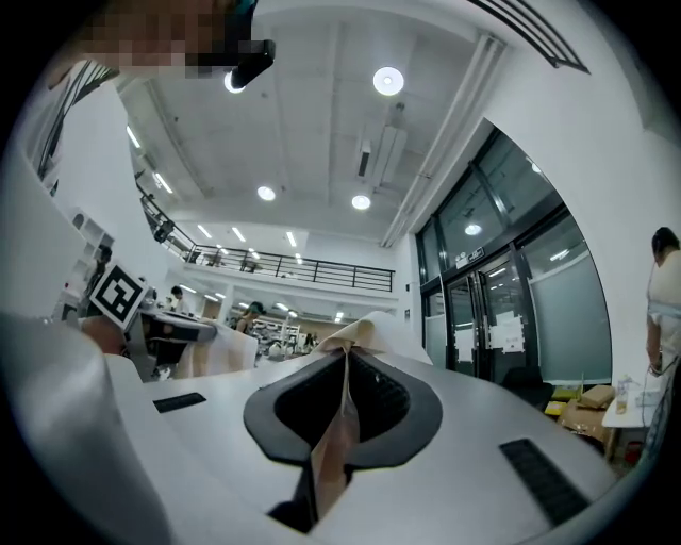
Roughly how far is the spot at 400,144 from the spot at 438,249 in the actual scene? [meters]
2.52 metres
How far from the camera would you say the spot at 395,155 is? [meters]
3.16 metres
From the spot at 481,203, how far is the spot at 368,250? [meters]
3.81 metres
